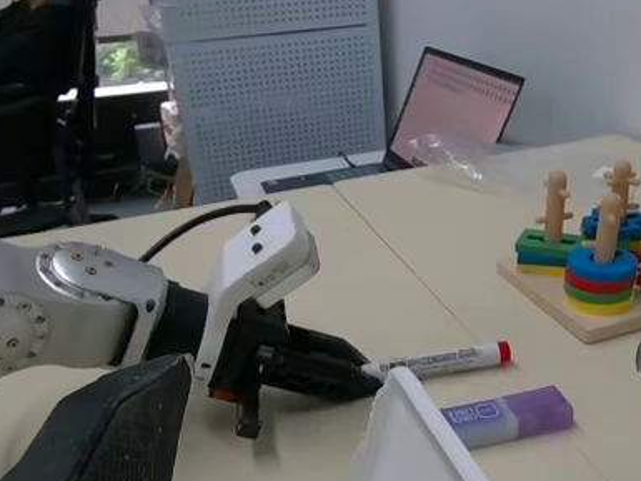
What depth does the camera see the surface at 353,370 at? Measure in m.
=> 0.389
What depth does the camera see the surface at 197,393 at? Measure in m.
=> 0.415
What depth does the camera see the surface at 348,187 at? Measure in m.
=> 0.789
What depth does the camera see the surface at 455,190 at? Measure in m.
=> 0.746
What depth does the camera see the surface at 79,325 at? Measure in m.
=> 0.324
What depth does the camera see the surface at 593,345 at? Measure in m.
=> 0.438
